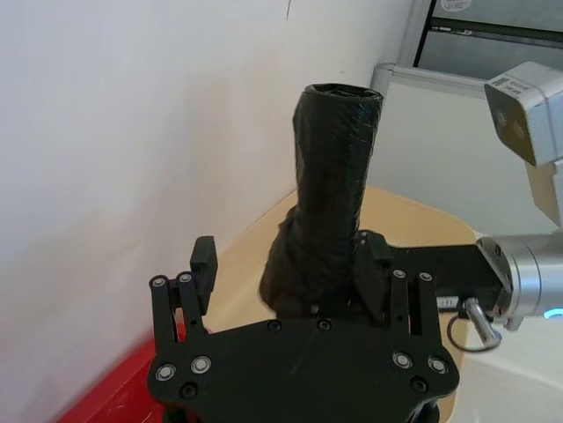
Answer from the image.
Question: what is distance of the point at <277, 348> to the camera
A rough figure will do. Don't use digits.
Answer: eleven centimetres

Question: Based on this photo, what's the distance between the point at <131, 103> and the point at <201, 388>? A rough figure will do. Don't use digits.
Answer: seventeen centimetres

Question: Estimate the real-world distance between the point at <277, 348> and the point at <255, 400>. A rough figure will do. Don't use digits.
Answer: two centimetres

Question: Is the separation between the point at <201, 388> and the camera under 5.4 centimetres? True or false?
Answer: false

